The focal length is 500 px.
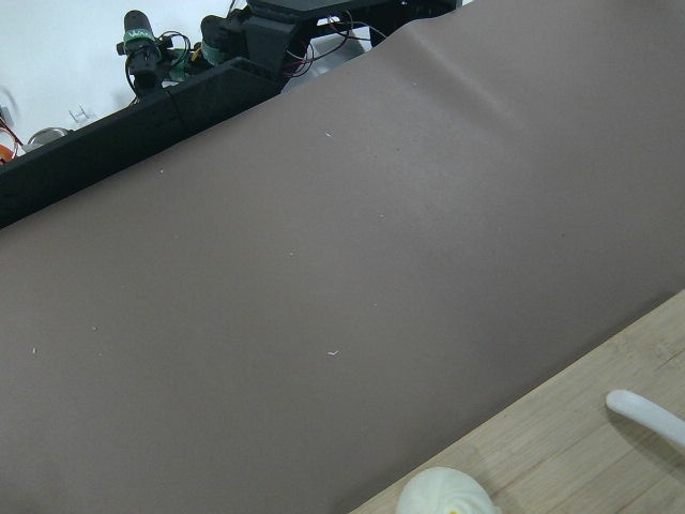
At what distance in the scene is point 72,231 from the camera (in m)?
0.439

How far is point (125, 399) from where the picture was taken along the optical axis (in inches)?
14.40

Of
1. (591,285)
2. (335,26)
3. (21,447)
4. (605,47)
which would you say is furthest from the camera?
(335,26)

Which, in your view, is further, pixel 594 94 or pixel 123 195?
pixel 594 94

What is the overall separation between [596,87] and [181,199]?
42.6 cm

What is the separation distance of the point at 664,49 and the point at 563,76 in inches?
4.80

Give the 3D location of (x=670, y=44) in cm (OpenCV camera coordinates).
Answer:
(35.2, -23.2, 53.2)

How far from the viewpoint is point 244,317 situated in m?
0.395

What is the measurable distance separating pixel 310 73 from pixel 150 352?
1.247 ft

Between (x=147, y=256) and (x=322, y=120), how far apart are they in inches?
8.34

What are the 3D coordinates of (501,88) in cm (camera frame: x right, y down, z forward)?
(16.1, -17.5, 50.8)

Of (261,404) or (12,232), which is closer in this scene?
(261,404)

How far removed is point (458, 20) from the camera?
56.1 centimetres

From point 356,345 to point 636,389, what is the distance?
197 mm

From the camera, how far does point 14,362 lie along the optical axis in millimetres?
383

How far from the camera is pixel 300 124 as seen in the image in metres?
0.493

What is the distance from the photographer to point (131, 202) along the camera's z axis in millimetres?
453

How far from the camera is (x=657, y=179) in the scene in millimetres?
447

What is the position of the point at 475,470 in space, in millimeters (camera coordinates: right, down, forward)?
(86, 136, 321)

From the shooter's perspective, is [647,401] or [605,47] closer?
[647,401]

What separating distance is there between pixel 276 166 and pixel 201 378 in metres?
0.206

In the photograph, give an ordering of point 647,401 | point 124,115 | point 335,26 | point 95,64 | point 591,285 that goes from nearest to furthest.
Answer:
point 647,401, point 591,285, point 124,115, point 335,26, point 95,64

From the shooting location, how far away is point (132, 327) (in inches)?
15.51
